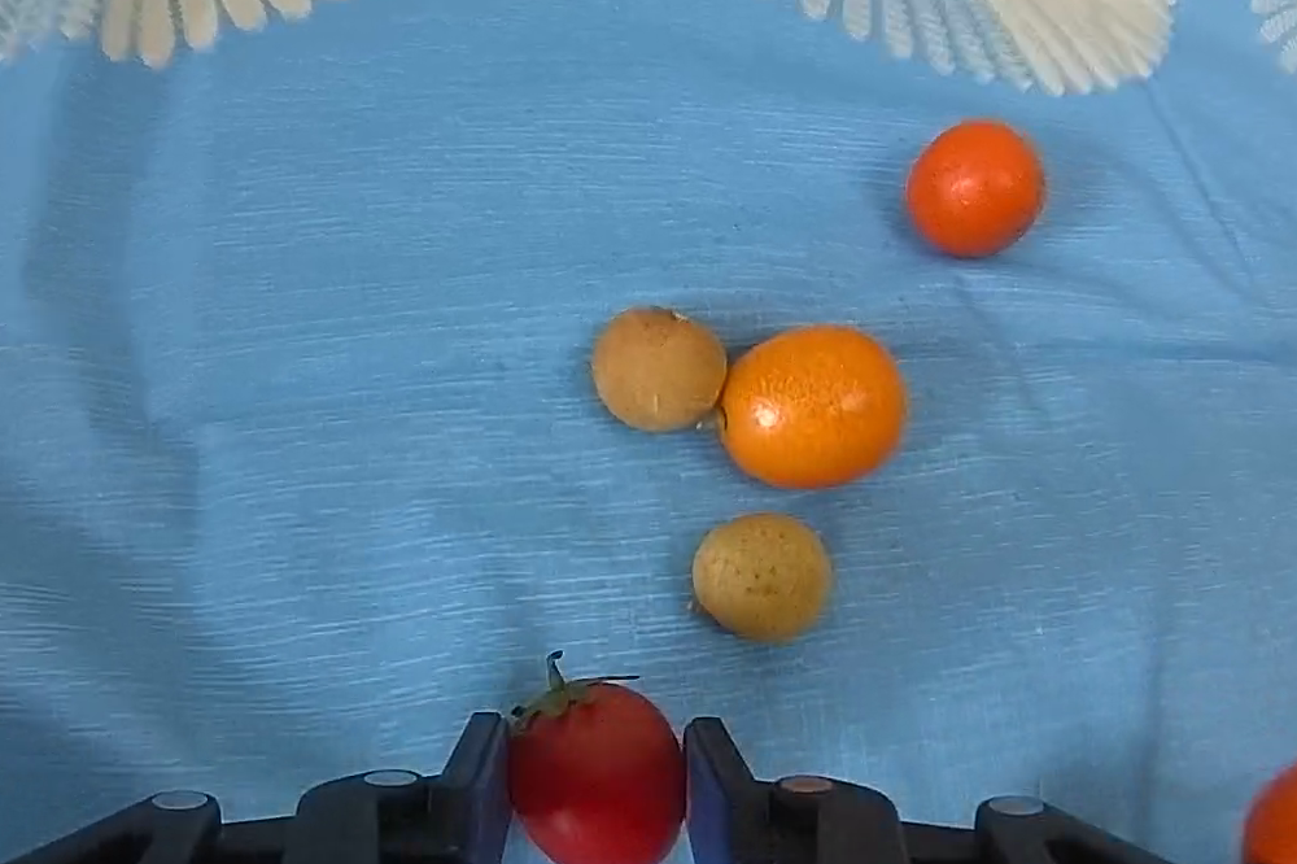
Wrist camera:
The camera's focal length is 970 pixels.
**How wide is the orange fruit at 812,408 from the gripper's point of view, in cm?**
around 3.9 cm

**Between the orange fruit at 812,408 and the red tomato at 597,771, what's closest to the camera?**
the red tomato

**How far is the blue patterned sheet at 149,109 from me, looking through this camera, in cm?**
around 21.3 cm

